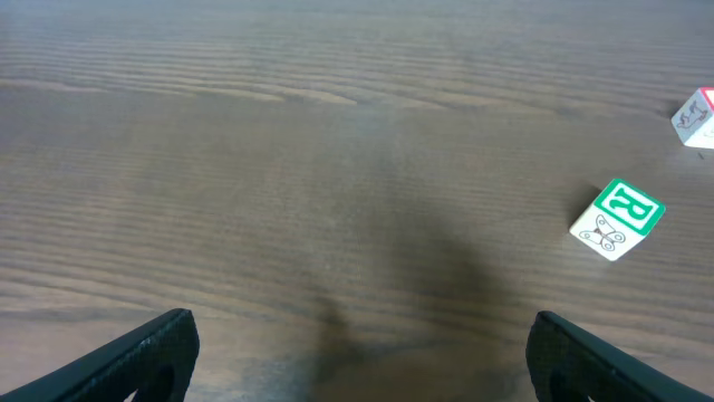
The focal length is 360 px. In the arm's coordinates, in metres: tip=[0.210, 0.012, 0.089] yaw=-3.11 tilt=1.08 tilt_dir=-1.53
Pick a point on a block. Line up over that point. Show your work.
Block: pixel (618, 219)
Going straight down, the gripper lands at: (359, 391)
Offset right in the image ≈ 0.141 m
Offset up in the image ≈ 0.079 m
Image right, in the arm's axes = (cos(yaw), sin(yaw)) = (cos(-3.11), sin(-3.11)) = (-1.000, -0.032)
Image up, in the arm's axes = (-sin(yaw), cos(yaw)) = (0.032, -1.000)
Move = offset right × image right + offset up × image up = 0.141 × (-1.000, -0.032) + 0.079 × (0.032, -1.000) = (-0.138, -0.084) m
New position = tip + move = (0.210, 0.012) + (-0.138, -0.084) = (0.072, -0.072) m
Length of the move = √((-0.138)² + (-0.084)²) = 0.162 m
Already lined up (within 0.02 m)? 0.162 ≥ 0.02, so no
